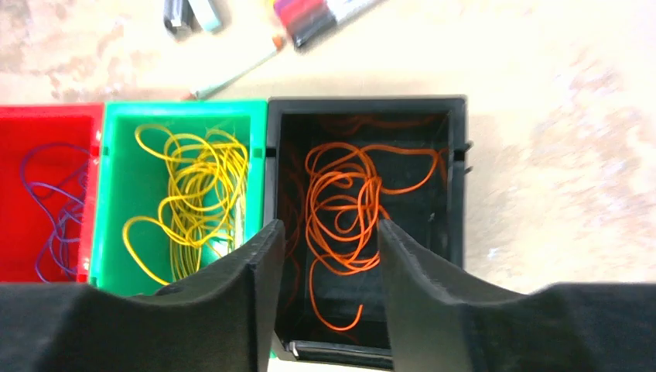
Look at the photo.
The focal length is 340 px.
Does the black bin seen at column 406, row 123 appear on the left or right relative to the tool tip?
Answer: right
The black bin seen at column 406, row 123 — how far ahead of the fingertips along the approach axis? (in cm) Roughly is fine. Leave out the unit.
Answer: 9
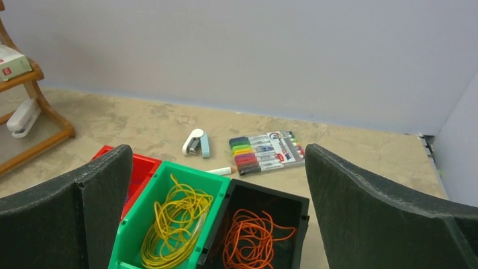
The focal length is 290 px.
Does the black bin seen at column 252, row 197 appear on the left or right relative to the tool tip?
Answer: right
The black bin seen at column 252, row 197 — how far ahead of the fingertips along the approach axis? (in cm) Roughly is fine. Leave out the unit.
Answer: 11
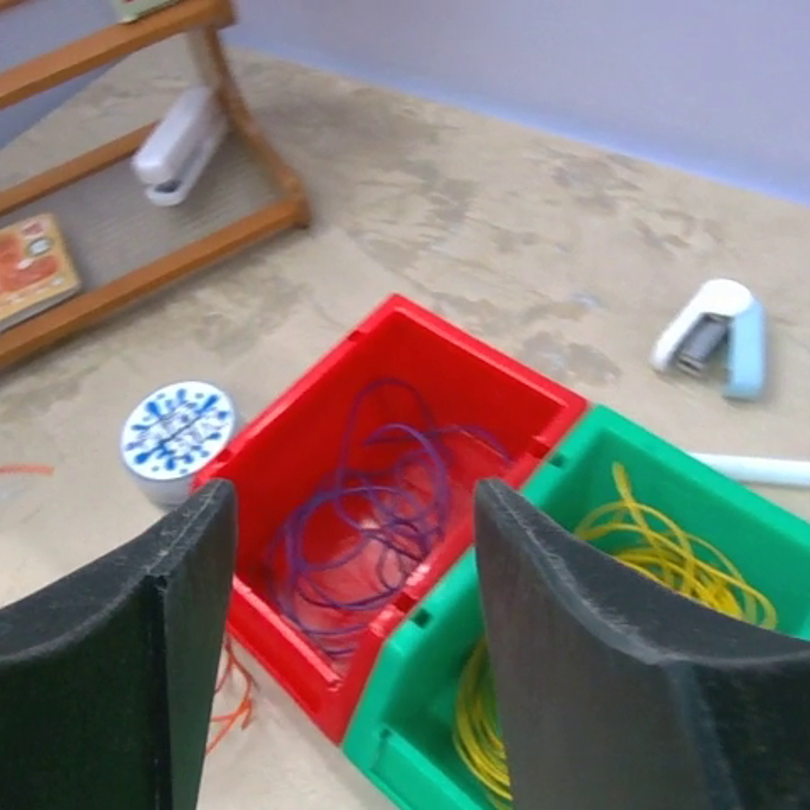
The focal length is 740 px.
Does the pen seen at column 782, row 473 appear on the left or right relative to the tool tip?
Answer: right
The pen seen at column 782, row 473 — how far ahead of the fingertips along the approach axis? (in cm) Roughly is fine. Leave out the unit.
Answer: 12
